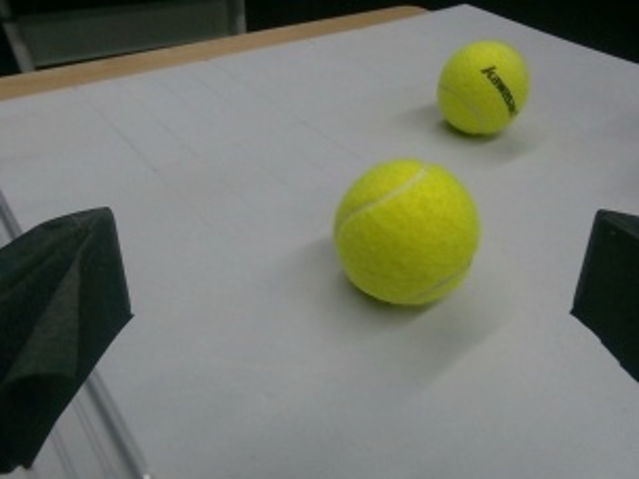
The breadth of the tennis ball near (408, 220) is about six centimetres.
The range from the camera to the tennis ball near (408, 220) is eighteen centimetres.
